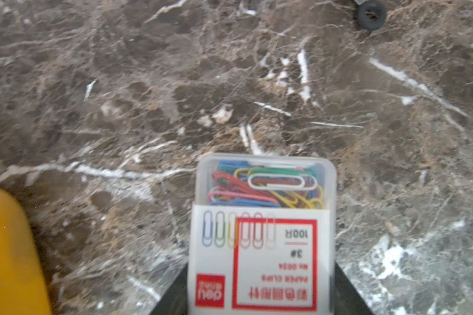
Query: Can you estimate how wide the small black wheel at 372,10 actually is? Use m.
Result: 0.023 meters
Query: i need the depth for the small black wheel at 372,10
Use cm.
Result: 17.3 centimeters
